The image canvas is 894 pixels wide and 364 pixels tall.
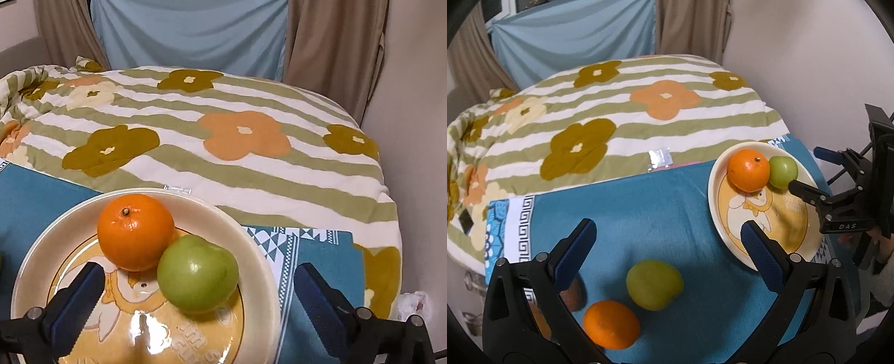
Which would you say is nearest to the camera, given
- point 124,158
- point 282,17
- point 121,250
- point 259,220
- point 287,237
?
point 121,250

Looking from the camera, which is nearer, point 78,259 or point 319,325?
point 319,325

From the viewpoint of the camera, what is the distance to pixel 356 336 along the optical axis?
0.053 metres

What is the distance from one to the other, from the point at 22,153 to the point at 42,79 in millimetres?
734

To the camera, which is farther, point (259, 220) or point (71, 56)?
point (71, 56)

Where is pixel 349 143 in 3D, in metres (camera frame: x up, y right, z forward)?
(0.137, 0.434, 0.671)

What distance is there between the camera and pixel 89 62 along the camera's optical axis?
1.238m

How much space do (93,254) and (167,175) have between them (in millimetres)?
369

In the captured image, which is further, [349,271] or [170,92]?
[170,92]

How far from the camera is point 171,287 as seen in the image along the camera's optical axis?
123 millimetres

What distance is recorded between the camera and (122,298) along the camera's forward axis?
0.468ft

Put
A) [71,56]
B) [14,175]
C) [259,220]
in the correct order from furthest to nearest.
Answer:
[71,56], [259,220], [14,175]

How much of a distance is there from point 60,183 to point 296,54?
1195mm

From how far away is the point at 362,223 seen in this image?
440 millimetres

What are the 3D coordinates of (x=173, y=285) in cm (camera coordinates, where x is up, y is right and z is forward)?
(-6.2, -2.9, 12.3)

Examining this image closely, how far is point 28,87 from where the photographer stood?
31.21 inches

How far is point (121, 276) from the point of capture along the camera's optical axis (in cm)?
15.6

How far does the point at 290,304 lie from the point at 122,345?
133mm

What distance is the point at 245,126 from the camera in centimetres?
69.0

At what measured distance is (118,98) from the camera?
2.708ft

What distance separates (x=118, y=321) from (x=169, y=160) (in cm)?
46.2

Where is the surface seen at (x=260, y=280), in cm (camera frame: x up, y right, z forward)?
(-6.7, 2.7, 14.2)

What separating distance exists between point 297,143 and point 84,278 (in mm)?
667
